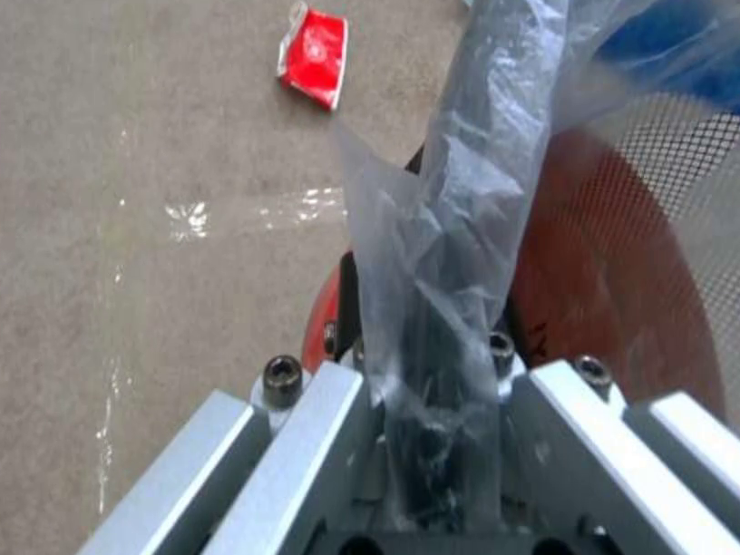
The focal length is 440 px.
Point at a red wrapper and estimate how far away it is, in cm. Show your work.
Position in the image: (314, 53)
Opposite edges: (280, 45), (345, 66)
Apparent size = √((345 - 280)² + (66 - 45)²) = 68 px
Physical size ≈ 10.3 cm
Distance from the camera = focal length × physical size / apparent size = 440 × 10.3 / 68 = 66.6 cm
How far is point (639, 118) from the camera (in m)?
0.188
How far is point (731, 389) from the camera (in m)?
0.195
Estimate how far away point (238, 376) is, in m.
0.497
